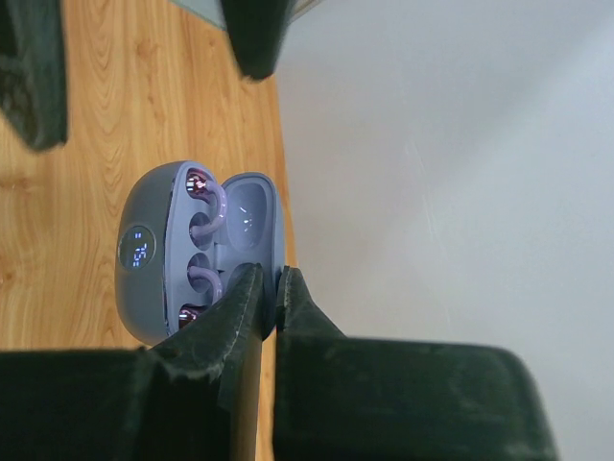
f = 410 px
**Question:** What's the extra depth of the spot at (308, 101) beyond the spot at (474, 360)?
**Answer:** 683 millimeters

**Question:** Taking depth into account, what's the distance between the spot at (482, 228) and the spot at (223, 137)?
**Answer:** 387 millimeters

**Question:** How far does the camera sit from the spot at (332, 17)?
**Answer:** 700 millimeters

